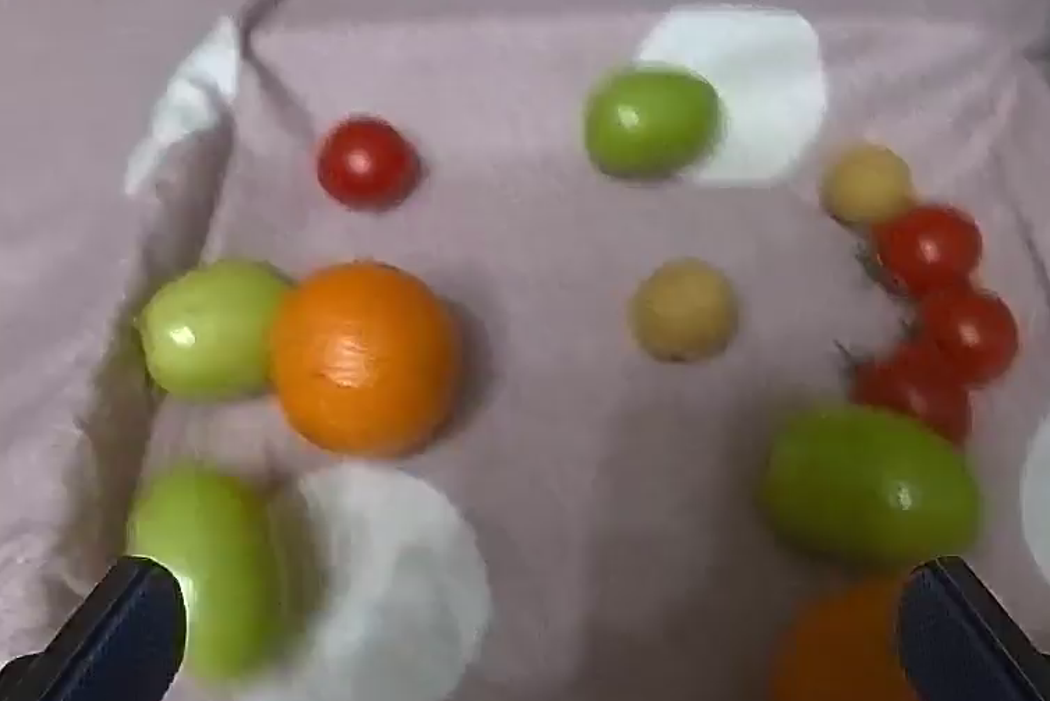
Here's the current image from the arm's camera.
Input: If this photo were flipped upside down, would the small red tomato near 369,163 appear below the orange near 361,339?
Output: yes
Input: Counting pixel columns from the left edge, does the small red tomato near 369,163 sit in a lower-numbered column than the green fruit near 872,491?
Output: yes
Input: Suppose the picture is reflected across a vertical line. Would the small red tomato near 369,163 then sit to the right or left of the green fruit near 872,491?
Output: right
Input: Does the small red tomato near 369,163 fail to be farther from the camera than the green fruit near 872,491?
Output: no
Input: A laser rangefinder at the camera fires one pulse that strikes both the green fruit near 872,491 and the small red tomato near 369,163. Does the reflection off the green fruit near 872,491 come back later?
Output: no
